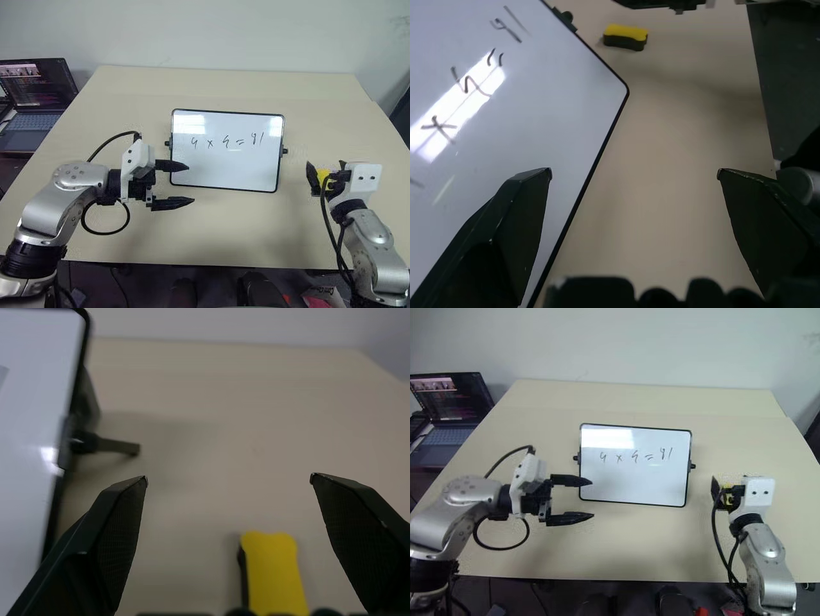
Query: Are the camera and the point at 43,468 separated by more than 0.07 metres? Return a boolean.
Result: true
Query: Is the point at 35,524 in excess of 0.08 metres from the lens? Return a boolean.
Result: true
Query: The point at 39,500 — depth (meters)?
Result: About 0.153 metres.
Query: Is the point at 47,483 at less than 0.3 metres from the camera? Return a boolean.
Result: true
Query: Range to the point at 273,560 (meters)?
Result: I'd estimate 0.172 metres.
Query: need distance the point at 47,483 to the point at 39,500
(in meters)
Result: Roughly 0.011 metres.
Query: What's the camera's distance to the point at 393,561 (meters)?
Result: I'd say 0.061 metres.
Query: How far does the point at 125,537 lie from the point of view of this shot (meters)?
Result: Estimated at 0.078 metres.
